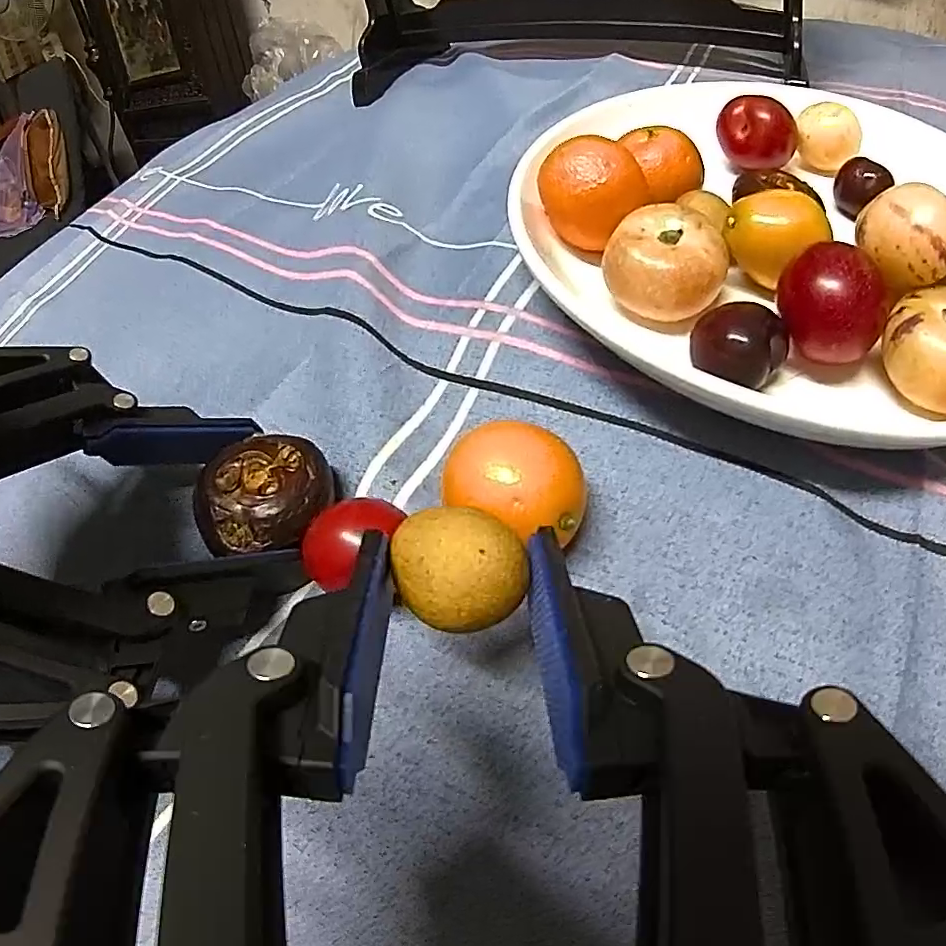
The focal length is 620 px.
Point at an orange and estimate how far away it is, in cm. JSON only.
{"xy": [512, 471], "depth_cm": 15.1}
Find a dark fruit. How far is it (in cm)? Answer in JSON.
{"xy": [740, 340], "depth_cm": 16.5}
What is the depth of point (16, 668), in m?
0.097
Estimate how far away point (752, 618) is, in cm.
13.8
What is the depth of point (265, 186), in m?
0.369
